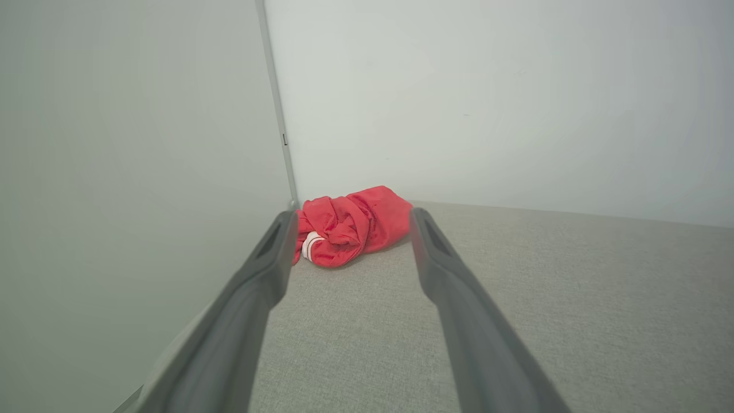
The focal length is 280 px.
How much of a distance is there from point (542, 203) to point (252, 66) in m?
0.836

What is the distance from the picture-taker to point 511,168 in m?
0.695

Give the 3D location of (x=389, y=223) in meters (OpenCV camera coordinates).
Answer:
(0.037, 0.039, 0.424)

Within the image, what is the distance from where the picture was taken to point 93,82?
0.444 metres

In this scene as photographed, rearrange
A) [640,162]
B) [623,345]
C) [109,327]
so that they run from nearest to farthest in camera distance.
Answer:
1. [623,345]
2. [109,327]
3. [640,162]

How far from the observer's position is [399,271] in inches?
14.77

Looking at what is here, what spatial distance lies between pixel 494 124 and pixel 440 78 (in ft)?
0.562

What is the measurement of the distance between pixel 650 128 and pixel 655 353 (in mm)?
555

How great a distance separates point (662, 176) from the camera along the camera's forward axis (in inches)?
22.97

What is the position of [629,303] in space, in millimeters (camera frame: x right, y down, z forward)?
(282, 113, 285)

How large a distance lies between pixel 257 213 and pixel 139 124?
376 mm

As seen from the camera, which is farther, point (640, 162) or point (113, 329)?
point (640, 162)

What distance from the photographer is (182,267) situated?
0.619m

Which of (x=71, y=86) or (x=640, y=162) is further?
(x=640, y=162)

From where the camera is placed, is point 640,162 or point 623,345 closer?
point 623,345

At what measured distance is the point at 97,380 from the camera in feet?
1.547

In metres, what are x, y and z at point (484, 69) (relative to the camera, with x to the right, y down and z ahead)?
(0.275, -0.298, 0.642)

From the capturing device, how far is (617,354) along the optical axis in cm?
24.0

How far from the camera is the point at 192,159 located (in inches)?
24.41

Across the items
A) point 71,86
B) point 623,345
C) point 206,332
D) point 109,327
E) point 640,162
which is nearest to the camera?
point 206,332

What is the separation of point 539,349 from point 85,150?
0.686 meters

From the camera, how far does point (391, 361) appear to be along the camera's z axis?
264 mm

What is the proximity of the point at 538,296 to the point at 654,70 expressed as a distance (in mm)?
576
